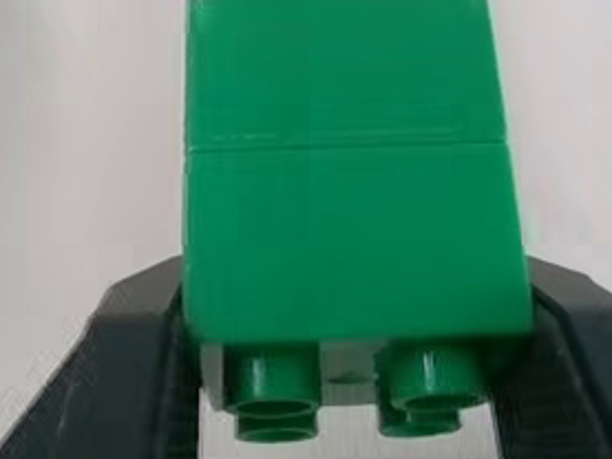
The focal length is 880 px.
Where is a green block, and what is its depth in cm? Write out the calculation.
Position in the image: (350, 193)
Edges: (187, 170), (509, 161)
Apparent size = sqrt((509 - 187)^2 + (170 - 161)^2) = 322 px
True size: about 3.1 cm
Distance = focal length * true size / apparent size = 880 * 3.1 / 322 = 8.5 cm
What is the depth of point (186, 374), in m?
0.077
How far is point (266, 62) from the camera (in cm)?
8.7
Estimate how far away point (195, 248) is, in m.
0.080
